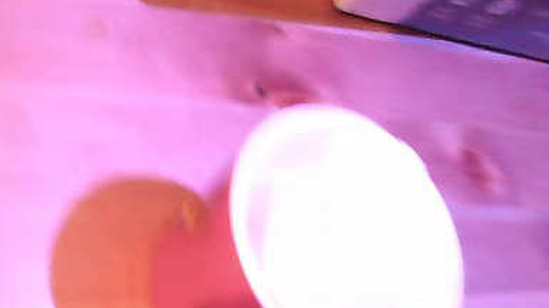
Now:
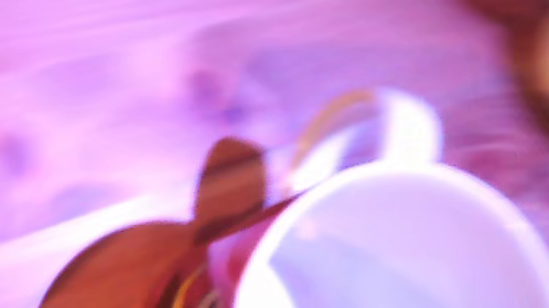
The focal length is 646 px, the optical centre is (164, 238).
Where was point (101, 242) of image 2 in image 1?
hidden
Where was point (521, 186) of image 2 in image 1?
out of view
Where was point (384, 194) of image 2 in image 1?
out of view
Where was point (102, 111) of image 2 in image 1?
[417, 152]
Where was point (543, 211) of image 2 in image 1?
out of view
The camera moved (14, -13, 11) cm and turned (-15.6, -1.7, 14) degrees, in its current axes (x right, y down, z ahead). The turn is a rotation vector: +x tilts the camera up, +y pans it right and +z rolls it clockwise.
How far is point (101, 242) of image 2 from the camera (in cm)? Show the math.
Match in image 1: hidden, so can't triangulate
Estimated depth ~ 20.4 cm
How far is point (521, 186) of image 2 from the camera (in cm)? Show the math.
Match in image 1: out of view, so can't triangulate
Estimated depth ~ 26.1 cm
